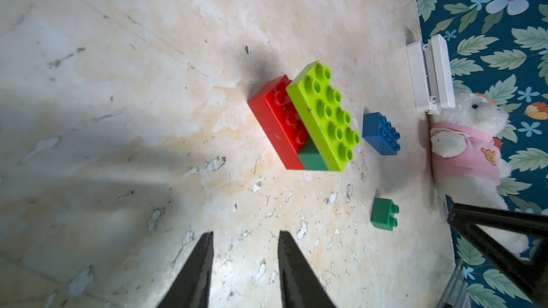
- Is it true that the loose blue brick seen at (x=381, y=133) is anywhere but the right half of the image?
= no
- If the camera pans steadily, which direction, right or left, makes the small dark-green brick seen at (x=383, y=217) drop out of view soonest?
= left
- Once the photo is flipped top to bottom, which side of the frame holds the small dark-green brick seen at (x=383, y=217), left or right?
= right
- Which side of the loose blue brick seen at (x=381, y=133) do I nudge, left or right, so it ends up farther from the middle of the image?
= left
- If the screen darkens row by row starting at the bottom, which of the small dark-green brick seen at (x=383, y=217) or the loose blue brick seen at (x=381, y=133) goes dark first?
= the small dark-green brick
